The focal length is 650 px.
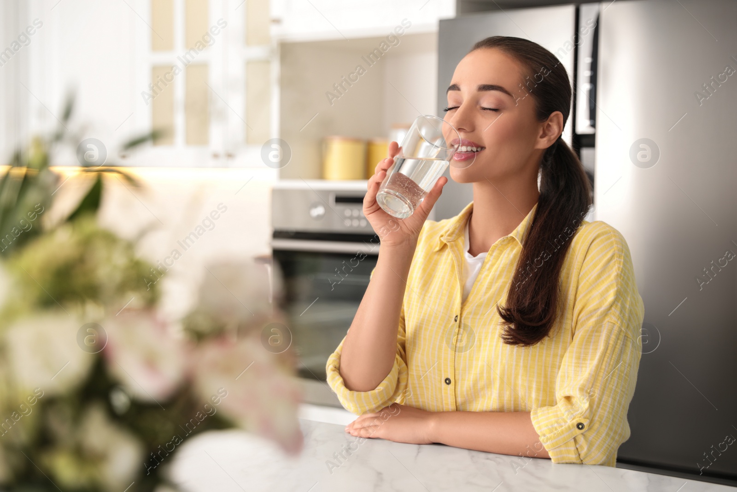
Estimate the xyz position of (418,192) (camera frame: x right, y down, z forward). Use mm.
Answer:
(74, -80, 972)

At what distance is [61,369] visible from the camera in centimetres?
22

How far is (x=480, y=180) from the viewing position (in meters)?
1.19

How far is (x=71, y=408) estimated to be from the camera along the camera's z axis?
9.5 inches

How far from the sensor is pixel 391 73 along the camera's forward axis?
2711mm

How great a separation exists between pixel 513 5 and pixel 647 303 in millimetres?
1085

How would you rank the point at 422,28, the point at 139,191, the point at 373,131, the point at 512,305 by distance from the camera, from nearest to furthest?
the point at 139,191 → the point at 512,305 → the point at 422,28 → the point at 373,131

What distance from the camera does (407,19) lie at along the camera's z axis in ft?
7.22

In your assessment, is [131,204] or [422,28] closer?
[131,204]

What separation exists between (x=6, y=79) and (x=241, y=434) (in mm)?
272

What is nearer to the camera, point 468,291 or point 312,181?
point 468,291

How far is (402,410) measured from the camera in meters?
1.03

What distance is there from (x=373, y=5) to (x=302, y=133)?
557mm

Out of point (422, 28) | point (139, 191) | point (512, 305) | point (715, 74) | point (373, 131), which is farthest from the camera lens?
point (373, 131)

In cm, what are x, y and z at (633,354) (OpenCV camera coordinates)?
(42, 17, 103)

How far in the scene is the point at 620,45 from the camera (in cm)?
178

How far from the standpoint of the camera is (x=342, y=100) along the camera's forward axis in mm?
2586

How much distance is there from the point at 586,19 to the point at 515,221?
2.93 feet

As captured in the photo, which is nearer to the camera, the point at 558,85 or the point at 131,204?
the point at 131,204

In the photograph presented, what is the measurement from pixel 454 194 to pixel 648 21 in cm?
70

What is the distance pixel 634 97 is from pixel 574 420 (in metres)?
1.14

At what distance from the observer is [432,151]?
940 mm

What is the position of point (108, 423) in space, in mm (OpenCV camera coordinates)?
(-97, 66, 244)
